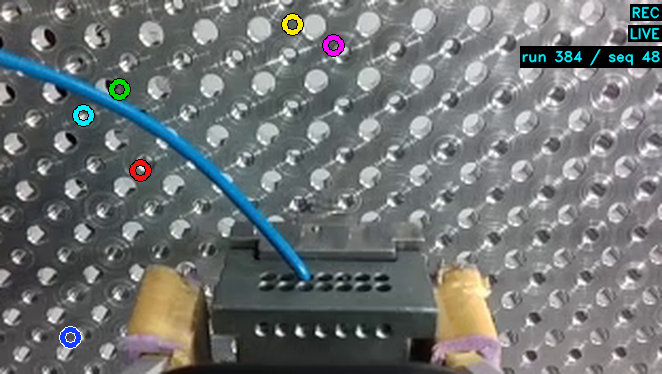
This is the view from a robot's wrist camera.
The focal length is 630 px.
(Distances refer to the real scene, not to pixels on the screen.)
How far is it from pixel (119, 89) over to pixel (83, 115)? 0.02 m.
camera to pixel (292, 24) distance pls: 0.23 m.
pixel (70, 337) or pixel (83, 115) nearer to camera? Pixel (83, 115).
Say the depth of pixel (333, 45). 0.24 m.
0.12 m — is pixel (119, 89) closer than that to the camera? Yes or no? No.
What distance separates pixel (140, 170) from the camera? 0.25 m.
